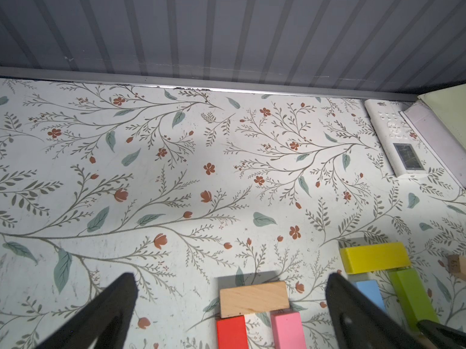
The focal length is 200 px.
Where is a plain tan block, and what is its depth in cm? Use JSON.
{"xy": [243, 300], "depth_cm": 21.6}
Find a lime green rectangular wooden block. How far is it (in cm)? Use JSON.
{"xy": [408, 286], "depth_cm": 25.3}
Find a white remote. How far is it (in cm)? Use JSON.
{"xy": [392, 129], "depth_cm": 36.9}
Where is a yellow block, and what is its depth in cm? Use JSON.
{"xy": [364, 259], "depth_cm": 25.9}
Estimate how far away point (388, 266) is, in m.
0.26
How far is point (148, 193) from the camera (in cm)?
26.2
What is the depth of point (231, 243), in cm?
25.3
